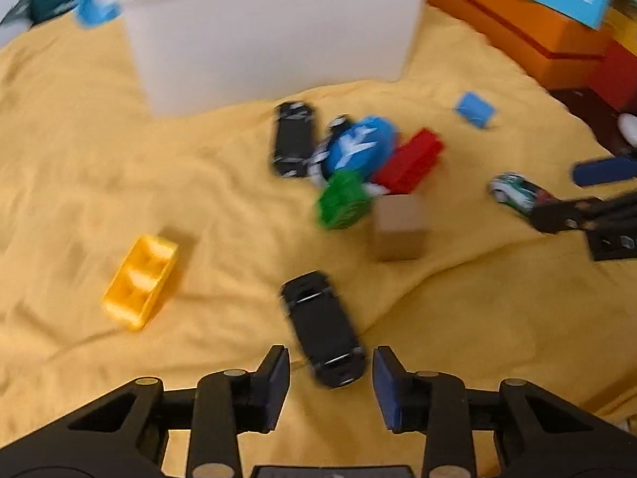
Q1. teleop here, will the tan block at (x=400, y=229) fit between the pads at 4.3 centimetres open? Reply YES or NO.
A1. YES.

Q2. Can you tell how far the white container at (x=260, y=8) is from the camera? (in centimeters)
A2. 23.8 centimetres.

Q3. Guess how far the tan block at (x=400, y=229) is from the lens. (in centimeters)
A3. 22.4 centimetres.

